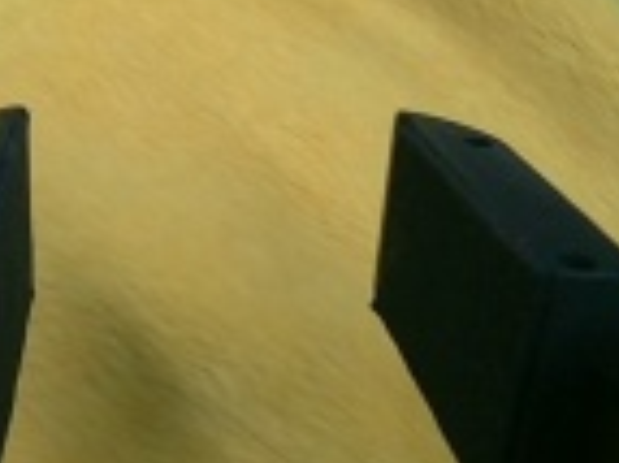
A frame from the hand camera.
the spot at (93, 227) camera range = 154 mm
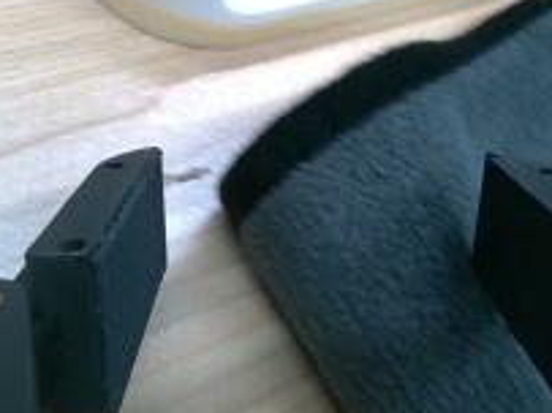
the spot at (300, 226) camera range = 116 mm
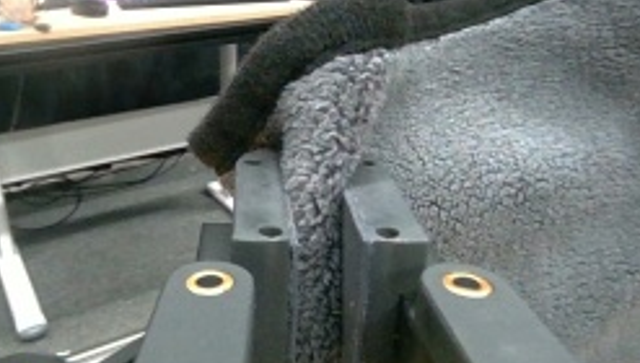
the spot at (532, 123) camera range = 147 mm
